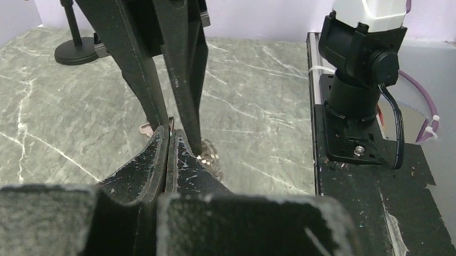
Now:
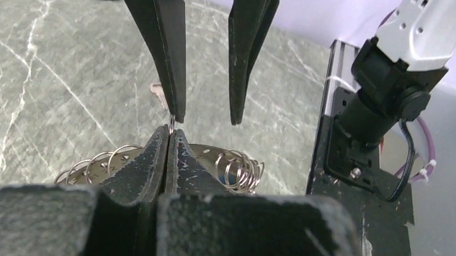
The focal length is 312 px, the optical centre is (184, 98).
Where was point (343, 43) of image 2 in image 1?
[316, 33]
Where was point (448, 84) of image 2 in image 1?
[428, 39]
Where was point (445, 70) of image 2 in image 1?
[404, 28]
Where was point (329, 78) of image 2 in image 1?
[311, 69]
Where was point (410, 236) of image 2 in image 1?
[435, 197]
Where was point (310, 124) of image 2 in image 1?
[304, 118]
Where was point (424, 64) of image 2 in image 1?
[383, 23]
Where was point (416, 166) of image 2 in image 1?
[421, 126]
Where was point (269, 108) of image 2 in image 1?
[259, 114]
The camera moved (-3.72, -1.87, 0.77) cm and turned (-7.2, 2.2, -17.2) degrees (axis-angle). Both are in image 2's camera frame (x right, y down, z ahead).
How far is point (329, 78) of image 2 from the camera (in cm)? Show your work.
Same point in image 1: (311, 69)
Lens distortion: small
Corrected for the turn = (311, 69) rotated by (7.2, -2.2, 17.2) degrees = (307, 67)
Shift in x = 307 - 329 = -22 px
Pixels from centre = 307 - 184 = 123 px
Depth = (focal length × move right - pixels from centre × move ahead) / shift = (312 × (-3.72) - 123 × 0.77) / (-22) = (-1160.64 - 94.71) / (-22) = -1255.35 / (-22) = 57.1 cm
